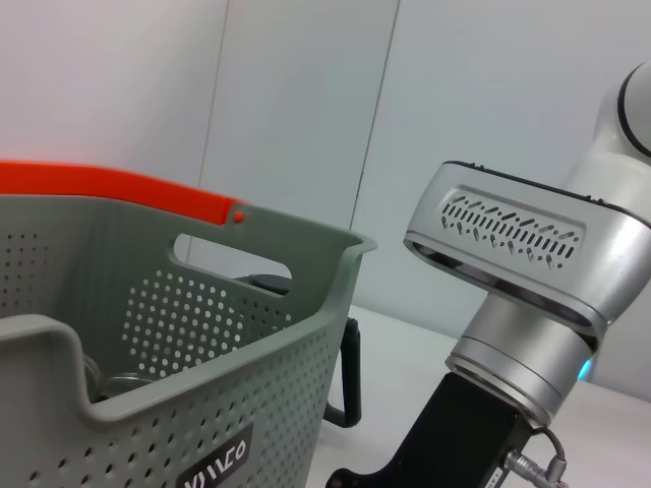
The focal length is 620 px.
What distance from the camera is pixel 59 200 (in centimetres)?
46.3

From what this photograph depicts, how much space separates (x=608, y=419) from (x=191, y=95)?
1.860 ft

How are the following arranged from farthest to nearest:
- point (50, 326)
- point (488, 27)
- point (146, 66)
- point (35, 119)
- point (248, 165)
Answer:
point (488, 27)
point (248, 165)
point (146, 66)
point (35, 119)
point (50, 326)

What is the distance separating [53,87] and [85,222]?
0.102 meters

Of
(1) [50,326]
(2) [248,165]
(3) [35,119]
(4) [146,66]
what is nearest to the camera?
(1) [50,326]

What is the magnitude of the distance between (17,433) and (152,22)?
1.396ft

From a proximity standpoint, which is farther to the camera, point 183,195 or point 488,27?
point 488,27

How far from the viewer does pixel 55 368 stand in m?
0.176

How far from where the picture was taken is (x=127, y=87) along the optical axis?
516 millimetres

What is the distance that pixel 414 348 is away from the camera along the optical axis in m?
0.804

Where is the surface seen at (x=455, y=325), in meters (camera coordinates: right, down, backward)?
(0.197, 0.113, -0.895)

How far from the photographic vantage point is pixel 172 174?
1.940ft

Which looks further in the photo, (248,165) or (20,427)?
(248,165)

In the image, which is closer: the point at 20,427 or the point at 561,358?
the point at 20,427

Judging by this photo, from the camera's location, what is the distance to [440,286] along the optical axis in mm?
901

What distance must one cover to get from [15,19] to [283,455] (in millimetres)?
329

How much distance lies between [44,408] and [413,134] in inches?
30.78

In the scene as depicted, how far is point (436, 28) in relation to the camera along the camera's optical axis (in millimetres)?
871

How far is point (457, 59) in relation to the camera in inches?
33.99

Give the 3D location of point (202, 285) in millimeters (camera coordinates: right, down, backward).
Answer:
(-90, 29, -484)

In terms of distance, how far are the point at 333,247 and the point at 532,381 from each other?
16.0 centimetres

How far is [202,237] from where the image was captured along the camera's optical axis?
480mm

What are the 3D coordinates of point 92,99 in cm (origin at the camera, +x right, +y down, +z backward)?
(-17.6, -11.6, -48.6)
